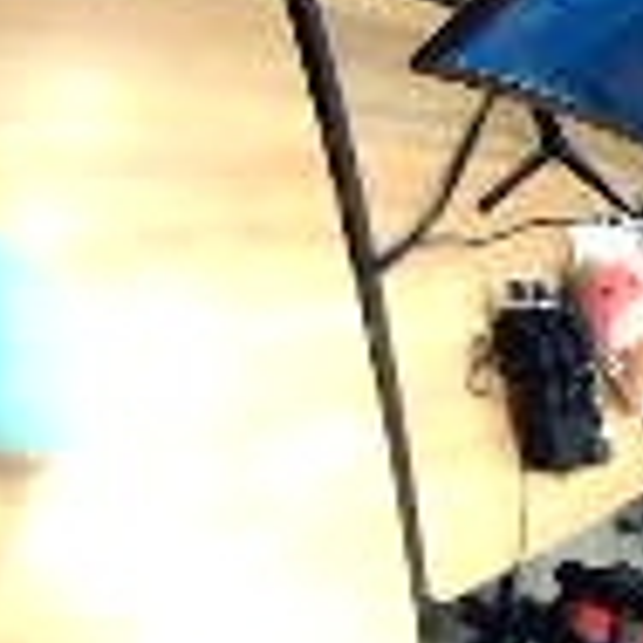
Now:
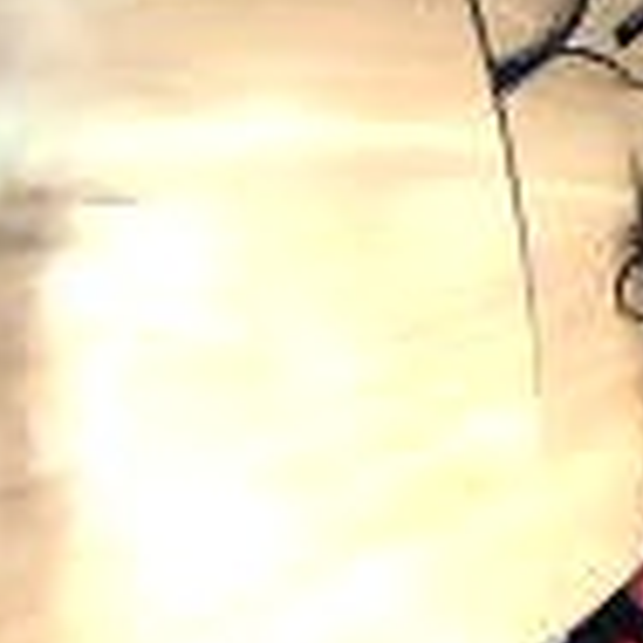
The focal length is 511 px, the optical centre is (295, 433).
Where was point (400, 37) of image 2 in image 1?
[306, 275]
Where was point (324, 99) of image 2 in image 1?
[271, 311]
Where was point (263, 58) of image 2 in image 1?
[246, 297]
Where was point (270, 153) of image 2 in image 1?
[249, 337]
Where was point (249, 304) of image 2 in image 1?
[241, 395]
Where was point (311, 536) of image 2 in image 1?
[266, 489]
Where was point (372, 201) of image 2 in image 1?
[291, 352]
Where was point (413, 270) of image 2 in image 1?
[310, 380]
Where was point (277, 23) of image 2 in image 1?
[251, 280]
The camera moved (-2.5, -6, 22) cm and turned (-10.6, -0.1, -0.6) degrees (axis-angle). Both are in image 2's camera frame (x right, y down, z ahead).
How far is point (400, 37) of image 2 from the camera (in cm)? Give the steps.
Match in image 1: (306, 275)
Lens distortion: too large to triangulate
Depth by eye ≈ 14.6 cm
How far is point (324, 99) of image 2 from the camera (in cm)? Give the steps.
Match in image 1: (271, 311)
Lens distortion: too large to triangulate
Depth by eye ≈ 13.6 cm
